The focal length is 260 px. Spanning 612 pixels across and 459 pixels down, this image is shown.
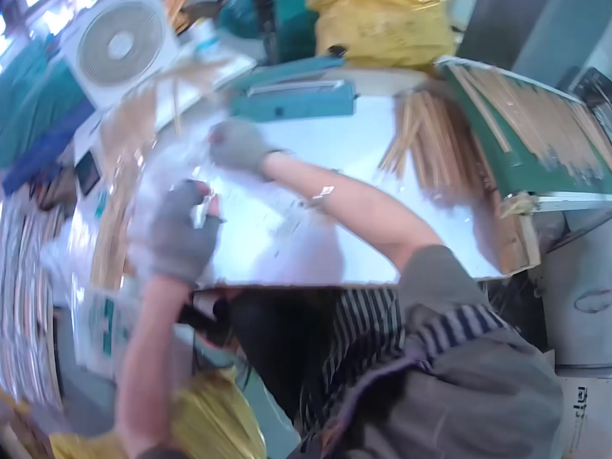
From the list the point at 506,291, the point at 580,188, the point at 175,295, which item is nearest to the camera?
the point at 175,295

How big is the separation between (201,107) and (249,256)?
371 millimetres

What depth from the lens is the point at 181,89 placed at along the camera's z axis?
1.732 feet

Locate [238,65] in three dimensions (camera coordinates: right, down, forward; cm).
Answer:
(-18.2, -41.0, 54.4)

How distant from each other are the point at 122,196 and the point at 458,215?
0.72 metres

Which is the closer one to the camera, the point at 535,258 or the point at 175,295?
the point at 175,295

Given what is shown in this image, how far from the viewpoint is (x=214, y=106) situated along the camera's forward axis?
1.801 feet

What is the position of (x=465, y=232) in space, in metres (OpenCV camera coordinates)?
(0.326, 0.007, 0.460)

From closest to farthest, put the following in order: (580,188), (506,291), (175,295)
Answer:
(175,295) → (580,188) → (506,291)

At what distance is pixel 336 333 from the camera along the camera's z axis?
47.6 cm

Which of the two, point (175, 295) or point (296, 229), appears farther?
point (296, 229)

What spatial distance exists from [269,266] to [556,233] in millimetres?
858

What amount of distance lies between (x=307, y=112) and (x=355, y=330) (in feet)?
1.63

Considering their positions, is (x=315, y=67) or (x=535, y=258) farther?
(x=315, y=67)

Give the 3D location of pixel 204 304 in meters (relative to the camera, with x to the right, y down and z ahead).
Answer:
(-0.294, 0.211, 0.678)

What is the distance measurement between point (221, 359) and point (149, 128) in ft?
2.51

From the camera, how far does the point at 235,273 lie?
1.558ft

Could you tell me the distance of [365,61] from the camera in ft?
1.70

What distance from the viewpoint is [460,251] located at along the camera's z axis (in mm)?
465

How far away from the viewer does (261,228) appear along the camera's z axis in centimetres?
50.6

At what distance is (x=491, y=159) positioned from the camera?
1.255 feet

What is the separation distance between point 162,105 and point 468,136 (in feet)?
2.46

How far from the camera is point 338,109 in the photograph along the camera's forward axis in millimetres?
569
